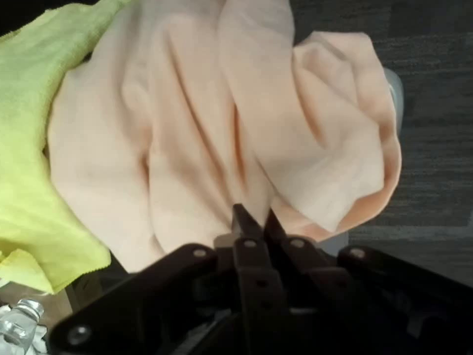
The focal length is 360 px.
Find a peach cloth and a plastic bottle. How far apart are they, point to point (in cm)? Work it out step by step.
Peach cloth: pixel (211, 117), depth ≈ 17.6 cm
Plastic bottle: pixel (10, 336), depth ≈ 82.8 cm
Offset in the image plane ≈ 56.9 cm
Depth offset = 82.8 − 17.6 = 65.2 cm
Straight-line distance = √(offset in the image plane² + depth offset²) = √(56.9² + 65.2²) = 86.5 cm
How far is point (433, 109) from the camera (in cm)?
126.0
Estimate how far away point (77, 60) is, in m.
0.216
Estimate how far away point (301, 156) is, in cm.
17.6
